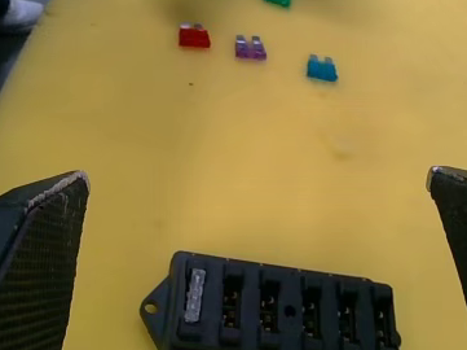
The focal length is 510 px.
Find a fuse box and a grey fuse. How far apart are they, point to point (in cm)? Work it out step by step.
Fuse box: at (274, 327), depth ≈ 18.9 cm
Grey fuse: at (193, 294), depth ≈ 18.6 cm
Difference across the image ≈ 3.3 cm
Depth difference = 18.9 - 18.6 = 0.3 cm
Distance = √(difference across the image² + depth difference²) = √(3.3² + 0.3²) = 3.3 cm
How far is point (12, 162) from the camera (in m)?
0.237
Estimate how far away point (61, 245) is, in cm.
8.7
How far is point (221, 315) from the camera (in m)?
0.187
